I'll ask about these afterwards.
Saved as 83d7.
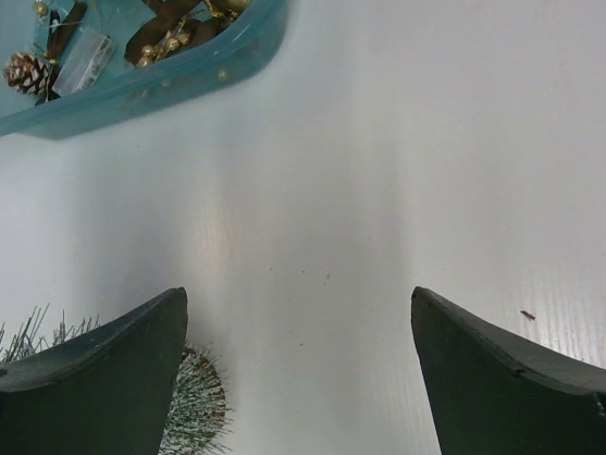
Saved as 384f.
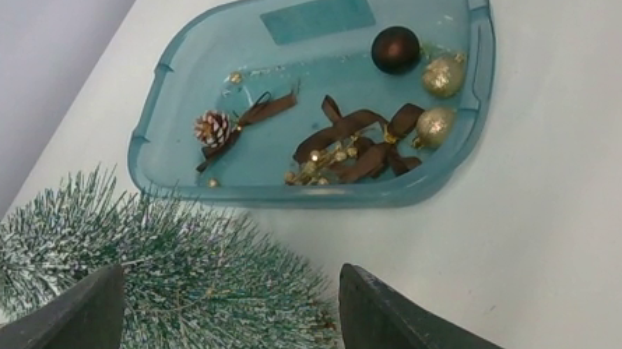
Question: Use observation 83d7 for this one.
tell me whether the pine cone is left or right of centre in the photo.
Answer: Left

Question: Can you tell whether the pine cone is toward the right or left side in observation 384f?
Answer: Left

